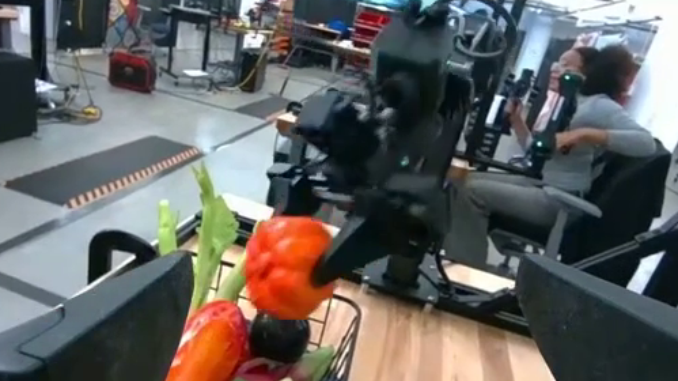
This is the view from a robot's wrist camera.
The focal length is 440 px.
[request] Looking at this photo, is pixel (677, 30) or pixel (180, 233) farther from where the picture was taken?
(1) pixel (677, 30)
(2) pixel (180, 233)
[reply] (1) pixel (677, 30)
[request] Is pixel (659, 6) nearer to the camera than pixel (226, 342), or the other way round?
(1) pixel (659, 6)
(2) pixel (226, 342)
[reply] (2) pixel (226, 342)
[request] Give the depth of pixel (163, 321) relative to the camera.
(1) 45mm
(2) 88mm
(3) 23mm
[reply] (2) 88mm
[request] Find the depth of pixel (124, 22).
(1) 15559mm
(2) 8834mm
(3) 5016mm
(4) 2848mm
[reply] (3) 5016mm
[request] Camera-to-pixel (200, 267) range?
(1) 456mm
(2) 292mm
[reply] (1) 456mm
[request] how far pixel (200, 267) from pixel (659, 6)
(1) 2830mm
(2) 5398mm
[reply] (2) 5398mm
